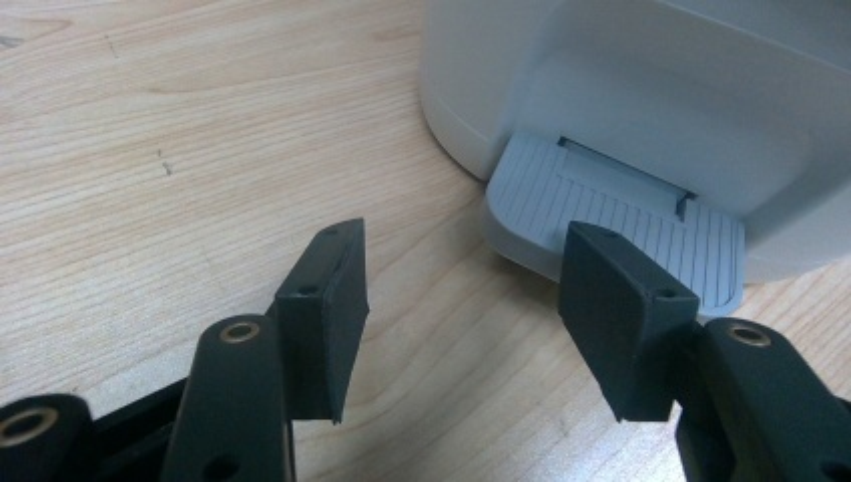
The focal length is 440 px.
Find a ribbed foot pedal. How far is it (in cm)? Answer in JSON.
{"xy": [625, 213], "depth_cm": 11.6}
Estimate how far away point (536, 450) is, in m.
0.11
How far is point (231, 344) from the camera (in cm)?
6.4
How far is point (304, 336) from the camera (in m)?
0.07
